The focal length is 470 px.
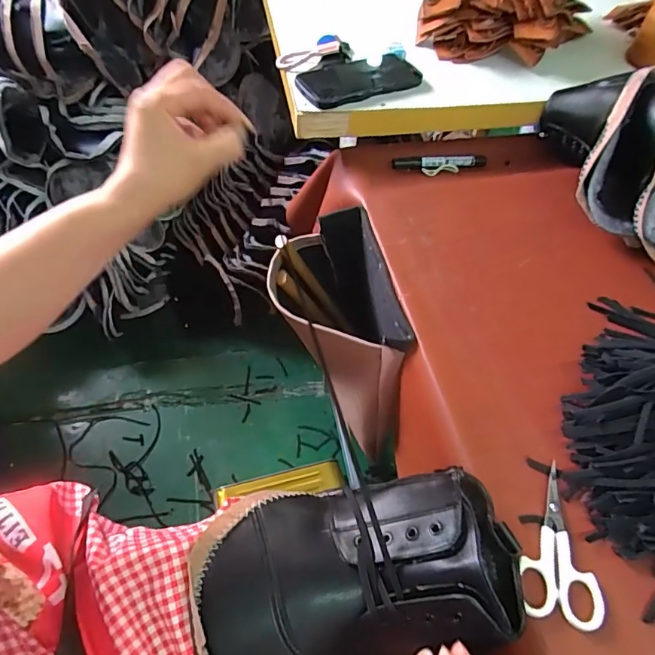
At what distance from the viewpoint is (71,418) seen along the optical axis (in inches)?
44.90

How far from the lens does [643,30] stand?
2.373 ft

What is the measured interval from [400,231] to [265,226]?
652 mm

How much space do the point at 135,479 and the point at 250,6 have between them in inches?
42.14

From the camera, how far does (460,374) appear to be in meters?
0.460

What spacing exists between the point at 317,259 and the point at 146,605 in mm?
430

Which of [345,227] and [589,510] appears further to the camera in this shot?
[345,227]

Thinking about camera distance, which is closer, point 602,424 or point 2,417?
point 602,424

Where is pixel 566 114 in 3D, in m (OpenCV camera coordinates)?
(0.320, -0.286, 0.636)

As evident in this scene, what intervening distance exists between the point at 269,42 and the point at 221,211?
1.340 feet

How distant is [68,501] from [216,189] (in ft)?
2.900

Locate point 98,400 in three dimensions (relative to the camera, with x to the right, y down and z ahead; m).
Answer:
(-0.566, 0.180, 1.173)

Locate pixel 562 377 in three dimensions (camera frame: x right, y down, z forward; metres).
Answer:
(0.225, 0.048, 0.453)

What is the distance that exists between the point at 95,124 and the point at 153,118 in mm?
841

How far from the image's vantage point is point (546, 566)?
352mm

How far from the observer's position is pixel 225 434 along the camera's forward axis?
113.4 cm

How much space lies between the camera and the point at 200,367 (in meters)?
1.221

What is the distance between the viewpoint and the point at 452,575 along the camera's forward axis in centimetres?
32.9

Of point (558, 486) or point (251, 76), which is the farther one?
point (251, 76)

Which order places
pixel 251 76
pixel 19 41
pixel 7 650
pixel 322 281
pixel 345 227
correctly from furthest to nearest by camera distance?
1. pixel 251 76
2. pixel 19 41
3. pixel 322 281
4. pixel 345 227
5. pixel 7 650

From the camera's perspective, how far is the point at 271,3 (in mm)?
1058

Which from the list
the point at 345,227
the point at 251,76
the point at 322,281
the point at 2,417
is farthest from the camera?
the point at 2,417

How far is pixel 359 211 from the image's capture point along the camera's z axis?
1.908ft
